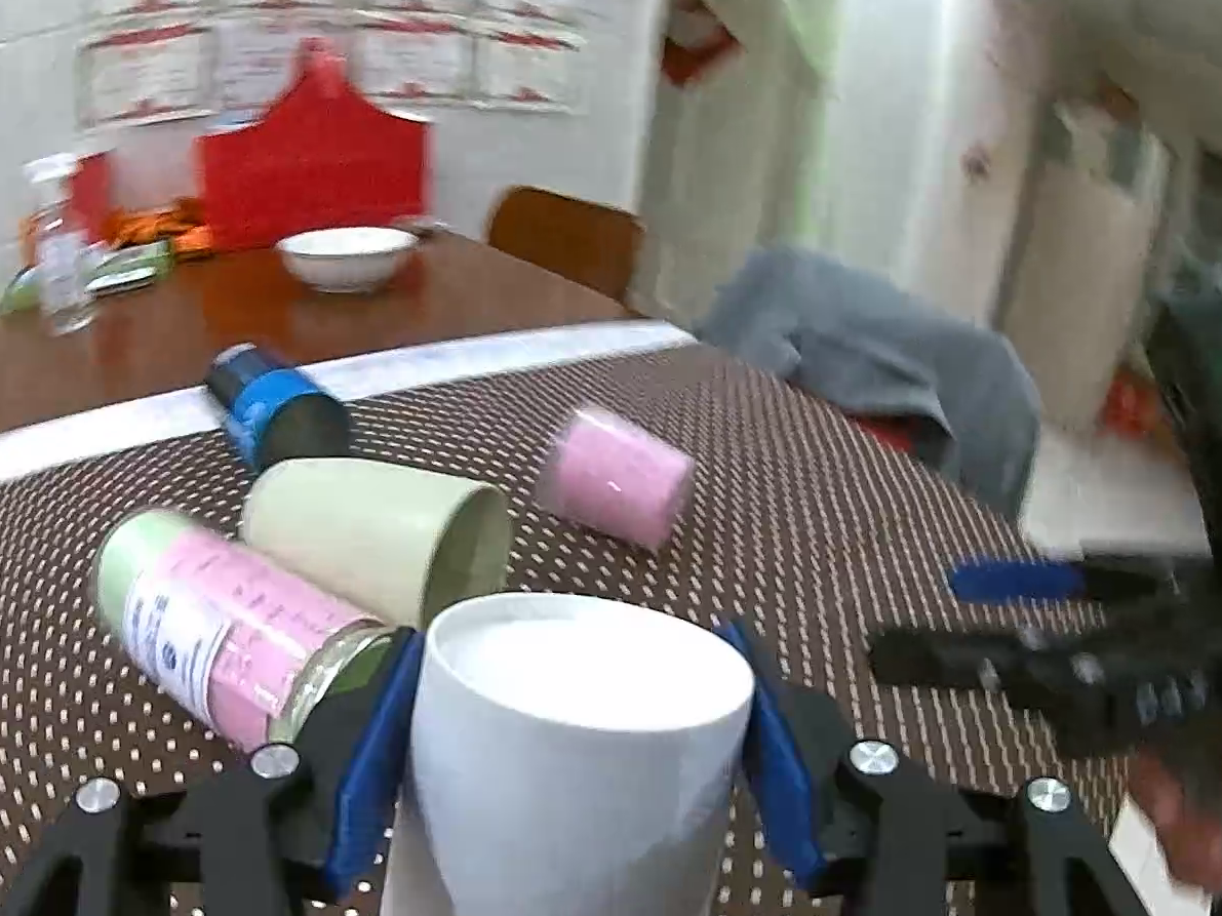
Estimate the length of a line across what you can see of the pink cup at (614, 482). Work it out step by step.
Real size ≈ 5.8 cm
Endpoints: (596, 529), (638, 426)
Apparent size = √((638 - 596)² + (529 - 426)²) = 111 px
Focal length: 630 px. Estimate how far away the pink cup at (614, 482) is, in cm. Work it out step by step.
Distance = focal length × real size / apparent size = 630 × 5.8 / 111 = 32.9 cm
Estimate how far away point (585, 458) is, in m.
0.324
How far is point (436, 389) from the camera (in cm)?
49.2
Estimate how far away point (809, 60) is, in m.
1.630
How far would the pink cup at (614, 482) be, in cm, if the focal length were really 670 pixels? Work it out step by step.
Distance = focal length × real size / apparent size = 670 × 5.8 / 111 = 35.0 cm
